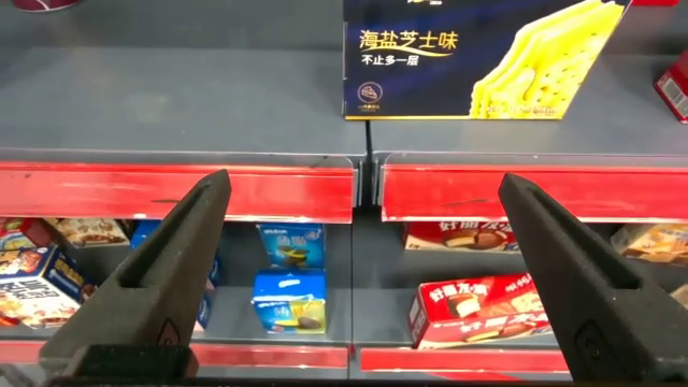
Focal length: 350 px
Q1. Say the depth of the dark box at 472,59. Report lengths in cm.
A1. Somewhere near 21.6 cm.

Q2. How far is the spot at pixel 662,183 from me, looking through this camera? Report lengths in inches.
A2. The spot at pixel 662,183 sits about 8.7 in away.

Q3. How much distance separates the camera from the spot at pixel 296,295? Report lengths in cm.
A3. 48.2 cm, roughly.

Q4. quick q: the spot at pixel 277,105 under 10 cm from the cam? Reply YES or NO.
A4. NO

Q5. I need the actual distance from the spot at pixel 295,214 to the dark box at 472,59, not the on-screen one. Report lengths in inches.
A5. Somewhere around 6.0 in.

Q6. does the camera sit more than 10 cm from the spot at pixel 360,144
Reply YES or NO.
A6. YES

